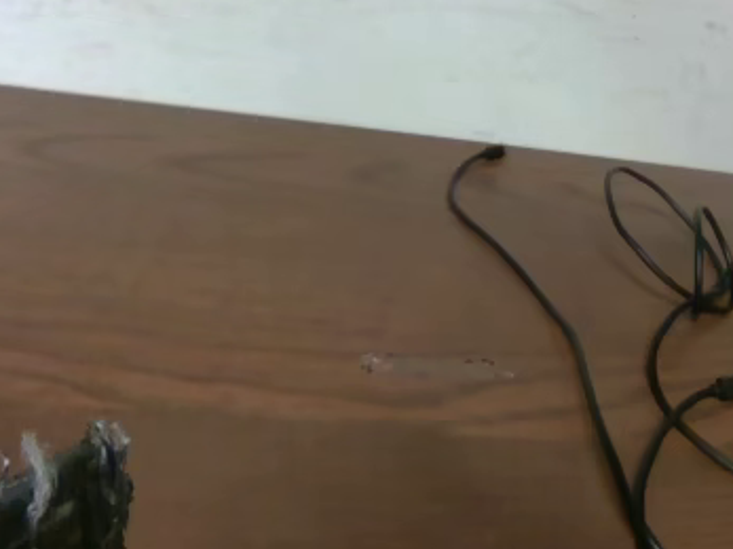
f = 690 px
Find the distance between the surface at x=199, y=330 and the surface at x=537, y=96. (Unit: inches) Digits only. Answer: 14.5
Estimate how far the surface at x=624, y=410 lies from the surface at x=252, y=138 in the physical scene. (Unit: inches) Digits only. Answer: 14.6
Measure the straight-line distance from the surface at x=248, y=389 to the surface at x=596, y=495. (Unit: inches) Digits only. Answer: 6.7
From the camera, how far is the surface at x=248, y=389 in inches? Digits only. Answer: 13.4
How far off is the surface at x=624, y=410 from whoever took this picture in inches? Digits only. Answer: 13.5
